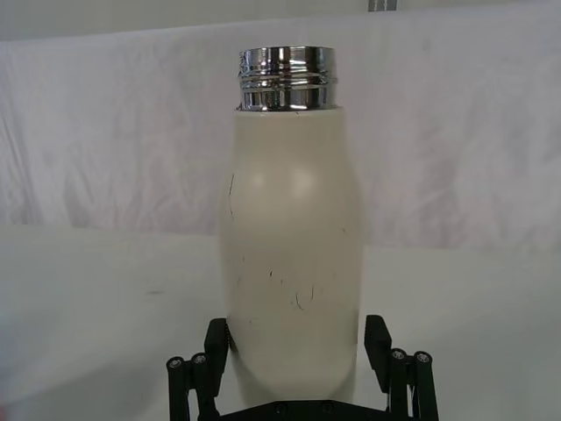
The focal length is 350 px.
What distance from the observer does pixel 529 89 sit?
1.476 feet

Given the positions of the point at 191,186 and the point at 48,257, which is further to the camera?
the point at 191,186

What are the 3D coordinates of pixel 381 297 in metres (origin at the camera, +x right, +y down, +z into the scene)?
(0.104, 0.087, 0.365)

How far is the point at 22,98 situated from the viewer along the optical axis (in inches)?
23.68

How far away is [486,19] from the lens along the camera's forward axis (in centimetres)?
43.5

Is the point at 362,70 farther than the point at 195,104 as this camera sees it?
No

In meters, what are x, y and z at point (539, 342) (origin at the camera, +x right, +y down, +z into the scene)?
(0.219, 0.108, 0.293)

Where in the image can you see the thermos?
(289, 264)

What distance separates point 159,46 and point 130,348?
1.433 feet

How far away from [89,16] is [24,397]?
0.823 metres

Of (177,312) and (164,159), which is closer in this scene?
(177,312)

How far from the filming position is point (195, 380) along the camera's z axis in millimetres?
145

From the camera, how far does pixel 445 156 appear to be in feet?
1.621

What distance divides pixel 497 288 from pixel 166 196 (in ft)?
1.675

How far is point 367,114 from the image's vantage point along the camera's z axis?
493 mm

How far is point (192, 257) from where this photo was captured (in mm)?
472

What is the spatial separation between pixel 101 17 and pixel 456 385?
94.5 centimetres

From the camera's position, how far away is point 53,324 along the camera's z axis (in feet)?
1.125
